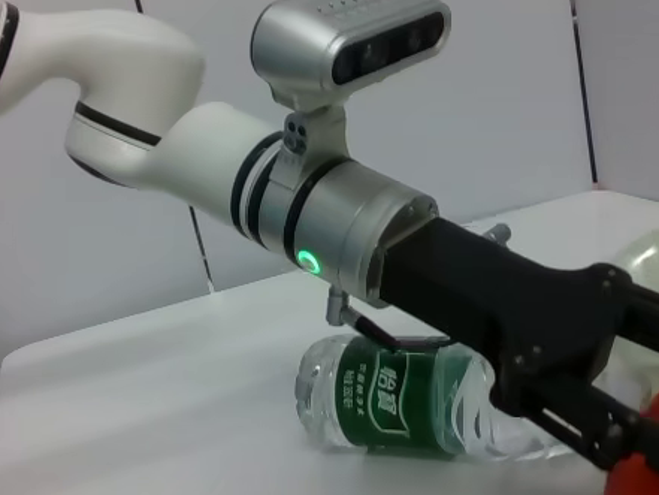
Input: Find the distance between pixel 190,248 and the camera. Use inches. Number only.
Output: 33.8
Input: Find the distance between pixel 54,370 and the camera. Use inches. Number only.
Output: 28.6
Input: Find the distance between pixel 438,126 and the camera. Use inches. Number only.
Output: 34.7
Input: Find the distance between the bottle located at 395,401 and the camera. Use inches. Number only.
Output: 17.8
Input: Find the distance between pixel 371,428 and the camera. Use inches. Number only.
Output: 18.2
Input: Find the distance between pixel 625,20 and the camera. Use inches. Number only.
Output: 31.7
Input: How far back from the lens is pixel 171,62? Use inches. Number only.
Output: 18.1
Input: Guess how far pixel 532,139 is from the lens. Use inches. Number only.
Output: 35.6
